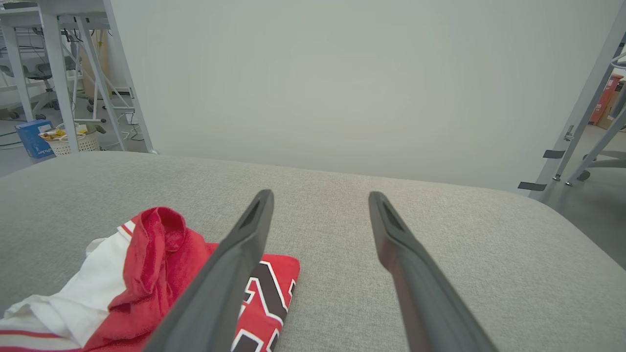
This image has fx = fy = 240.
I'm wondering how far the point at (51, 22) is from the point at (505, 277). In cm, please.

157.2 cm.

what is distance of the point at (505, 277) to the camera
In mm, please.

257 mm.

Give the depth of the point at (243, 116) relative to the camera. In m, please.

0.707 m.

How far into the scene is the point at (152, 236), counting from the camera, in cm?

21.1 cm.

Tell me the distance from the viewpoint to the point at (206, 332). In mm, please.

57 mm.

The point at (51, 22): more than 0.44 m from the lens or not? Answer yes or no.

Yes.

